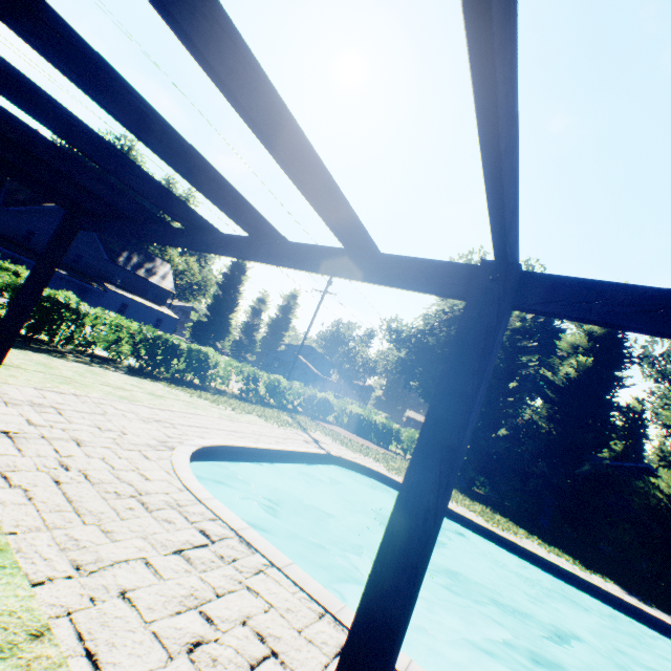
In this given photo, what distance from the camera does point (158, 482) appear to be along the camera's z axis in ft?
16.8

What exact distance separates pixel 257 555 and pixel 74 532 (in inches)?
80.3

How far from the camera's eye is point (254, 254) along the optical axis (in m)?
2.24

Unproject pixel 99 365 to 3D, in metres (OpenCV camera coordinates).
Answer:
(-8.34, 1.05, 11.84)

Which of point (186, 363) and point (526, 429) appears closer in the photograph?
point (186, 363)

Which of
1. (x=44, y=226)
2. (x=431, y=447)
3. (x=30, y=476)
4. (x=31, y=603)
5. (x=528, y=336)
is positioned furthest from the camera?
(x=44, y=226)

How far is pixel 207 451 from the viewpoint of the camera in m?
7.96

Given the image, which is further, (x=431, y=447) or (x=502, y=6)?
(x=431, y=447)

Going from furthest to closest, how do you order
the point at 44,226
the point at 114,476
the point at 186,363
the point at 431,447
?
the point at 44,226, the point at 186,363, the point at 114,476, the point at 431,447

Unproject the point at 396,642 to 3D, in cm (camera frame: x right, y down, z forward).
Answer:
(21, 105, 115)

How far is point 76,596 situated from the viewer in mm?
2688

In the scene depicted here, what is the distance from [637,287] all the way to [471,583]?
13616 millimetres

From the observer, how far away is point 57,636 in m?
2.32

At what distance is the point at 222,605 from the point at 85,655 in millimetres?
1201

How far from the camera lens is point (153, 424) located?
7.82 meters

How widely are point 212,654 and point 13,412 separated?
5.23 meters

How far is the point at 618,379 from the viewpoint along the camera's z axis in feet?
60.6

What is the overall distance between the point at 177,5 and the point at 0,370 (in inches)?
367

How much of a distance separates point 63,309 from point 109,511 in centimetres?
1107

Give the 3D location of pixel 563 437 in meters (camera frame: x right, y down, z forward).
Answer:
(11.33, 5.08, 16.67)

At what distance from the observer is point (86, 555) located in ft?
10.3

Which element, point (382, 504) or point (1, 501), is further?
point (382, 504)

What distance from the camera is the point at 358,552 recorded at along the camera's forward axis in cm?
1277
